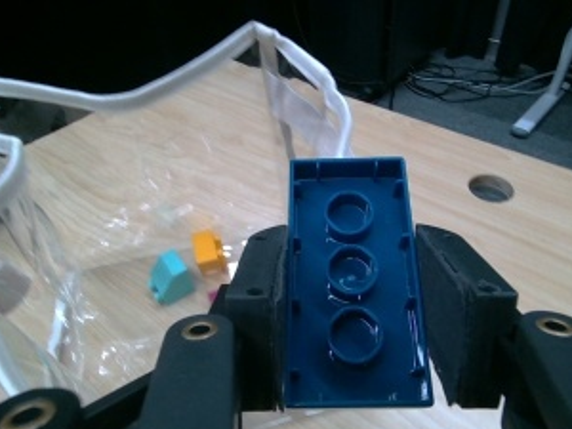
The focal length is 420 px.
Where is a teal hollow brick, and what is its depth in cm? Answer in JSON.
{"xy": [172, 279], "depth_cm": 35.5}
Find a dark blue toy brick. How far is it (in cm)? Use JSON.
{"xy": [357, 357], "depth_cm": 8.6}
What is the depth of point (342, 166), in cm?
11.3
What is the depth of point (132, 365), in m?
0.330
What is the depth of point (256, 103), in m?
0.620
